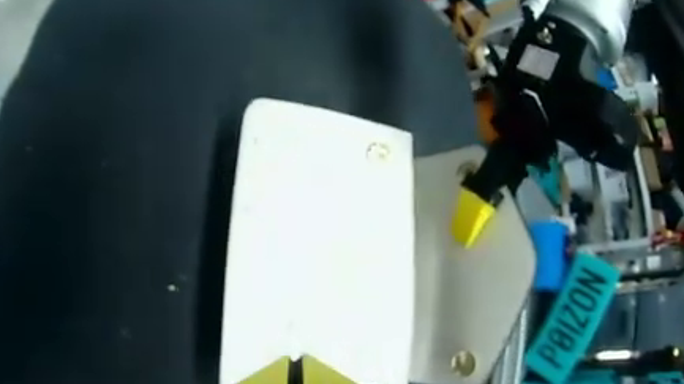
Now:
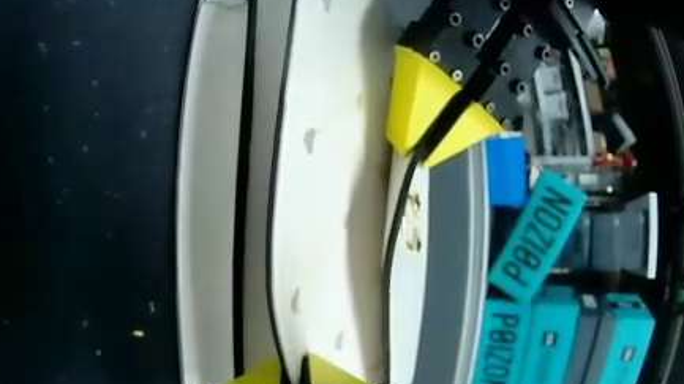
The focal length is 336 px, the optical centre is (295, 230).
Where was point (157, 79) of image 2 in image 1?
[201, 170]
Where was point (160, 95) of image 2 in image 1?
[202, 178]
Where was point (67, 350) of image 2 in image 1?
[135, 282]
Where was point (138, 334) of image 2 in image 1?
[171, 287]
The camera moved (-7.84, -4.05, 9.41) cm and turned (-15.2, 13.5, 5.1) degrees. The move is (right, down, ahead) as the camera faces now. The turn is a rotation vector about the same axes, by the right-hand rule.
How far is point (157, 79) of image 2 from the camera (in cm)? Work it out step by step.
Same point in image 1: (201, 170)
Lens distortion: too large to triangulate
Depth by eye ≈ 9.9 cm
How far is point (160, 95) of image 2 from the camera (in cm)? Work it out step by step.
Same point in image 1: (202, 178)
Lens distortion: too large to triangulate
Depth by eye ≈ 10.1 cm
